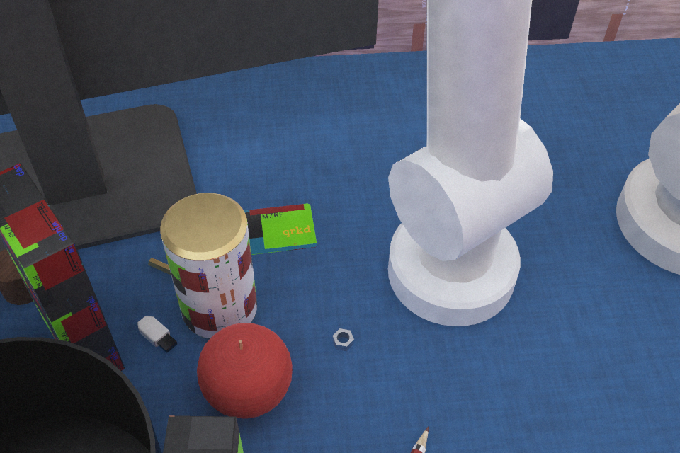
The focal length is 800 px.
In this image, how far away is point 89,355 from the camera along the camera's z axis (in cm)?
54.4

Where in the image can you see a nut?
(343, 345)

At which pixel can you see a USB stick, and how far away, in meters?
(156, 333), 0.675 meters

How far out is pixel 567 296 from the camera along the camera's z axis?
2.349ft

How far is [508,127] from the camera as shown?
56.1cm

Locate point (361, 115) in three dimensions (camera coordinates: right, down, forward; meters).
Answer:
(0.023, -0.120, 0.859)

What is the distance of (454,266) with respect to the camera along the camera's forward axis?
663 millimetres

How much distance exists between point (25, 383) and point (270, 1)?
37.1 centimetres

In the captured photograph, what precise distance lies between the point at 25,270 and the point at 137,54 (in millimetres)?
251

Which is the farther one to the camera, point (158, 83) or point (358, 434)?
point (158, 83)

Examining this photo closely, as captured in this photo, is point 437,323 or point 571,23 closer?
point 437,323

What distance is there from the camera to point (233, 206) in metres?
0.617

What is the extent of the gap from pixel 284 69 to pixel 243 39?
0.626 ft

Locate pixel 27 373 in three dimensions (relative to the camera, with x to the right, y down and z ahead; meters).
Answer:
(-0.227, 0.107, 0.581)

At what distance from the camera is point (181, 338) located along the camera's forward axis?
0.683 m

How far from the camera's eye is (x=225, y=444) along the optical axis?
1.422ft

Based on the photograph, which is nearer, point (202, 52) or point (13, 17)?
point (13, 17)

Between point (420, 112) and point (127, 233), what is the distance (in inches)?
13.19

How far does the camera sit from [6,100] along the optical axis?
0.656m
